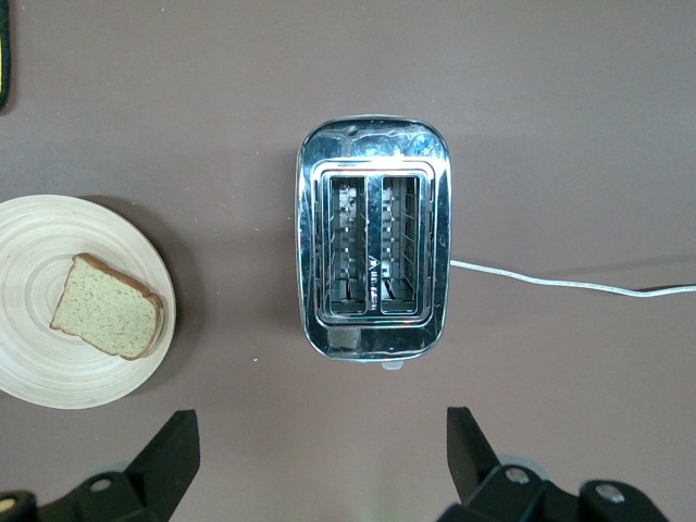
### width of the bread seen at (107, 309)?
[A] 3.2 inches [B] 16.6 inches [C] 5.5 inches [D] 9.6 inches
C

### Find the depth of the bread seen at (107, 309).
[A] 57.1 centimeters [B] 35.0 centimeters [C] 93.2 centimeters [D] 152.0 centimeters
A

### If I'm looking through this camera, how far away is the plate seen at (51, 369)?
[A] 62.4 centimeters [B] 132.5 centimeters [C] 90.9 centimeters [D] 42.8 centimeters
A

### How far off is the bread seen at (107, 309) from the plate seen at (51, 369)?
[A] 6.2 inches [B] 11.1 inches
A

